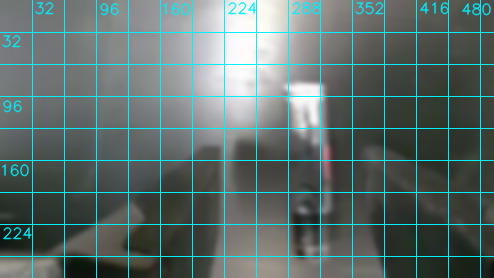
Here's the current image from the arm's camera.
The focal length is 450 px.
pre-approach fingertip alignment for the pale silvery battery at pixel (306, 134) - right: 6 mm; up: 2 mm
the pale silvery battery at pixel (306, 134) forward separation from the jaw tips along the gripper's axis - 16 mm
